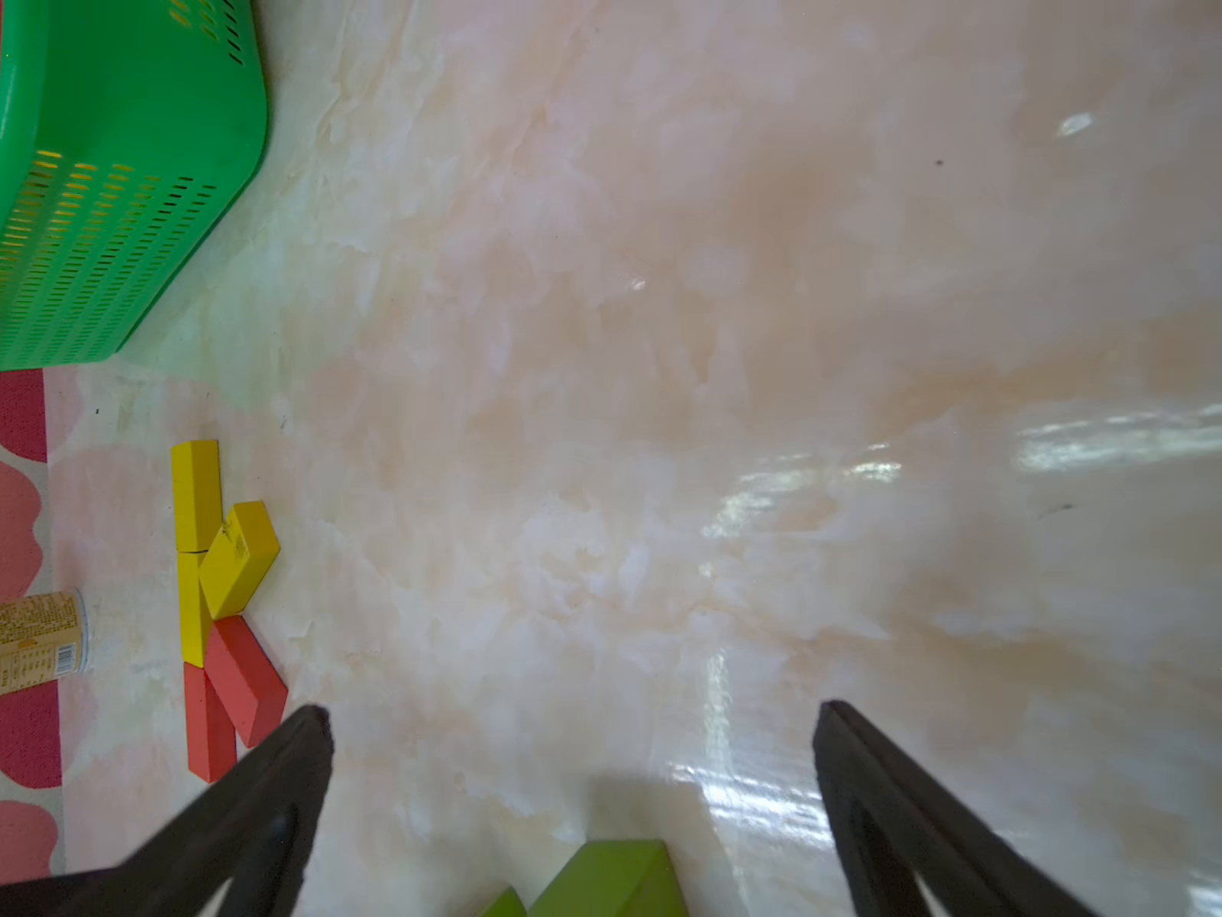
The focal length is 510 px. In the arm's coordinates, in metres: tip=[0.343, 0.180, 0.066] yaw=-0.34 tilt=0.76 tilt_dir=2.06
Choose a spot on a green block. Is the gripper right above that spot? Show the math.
Green block: at (612, 873)
Going straight down, the gripper lands at: (687, 644)
Offset right in the picture ≈ -0.016 m
Offset up in the picture ≈ -0.058 m
Picture right, in the arm's axes = (cos(yaw), sin(yaw)) = (cos(-0.34), sin(-0.34)) = (0.943, -0.333)
Picture up, in the arm's axes = (-sin(yaw), cos(yaw)) = (0.333, 0.943)
Move = offset right · picture right + offset up · picture up = -0.016 · (0.943, -0.333) + (-0.058) · (0.333, 0.943) = (-0.034, -0.049) m
Target = tip + move = (0.343, 0.180) + (-0.034, -0.049) = (0.309, 0.131) m
Distance to move = √((-0.034)² + (-0.049)²) = 0.060 m
Lined up (within 0.02 m)? 0.060 ≥ 0.02, so no
